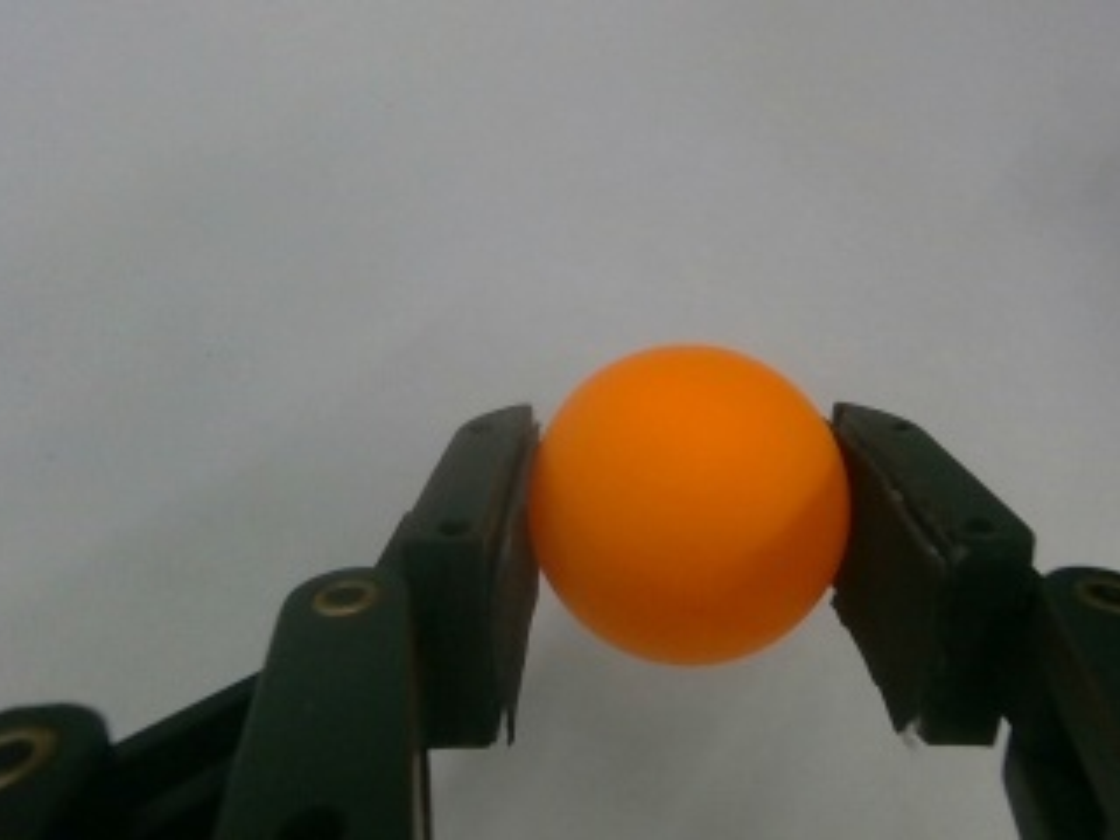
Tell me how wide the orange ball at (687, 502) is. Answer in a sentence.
Measured across, the orange ball at (687, 502) comes to 3.6cm.
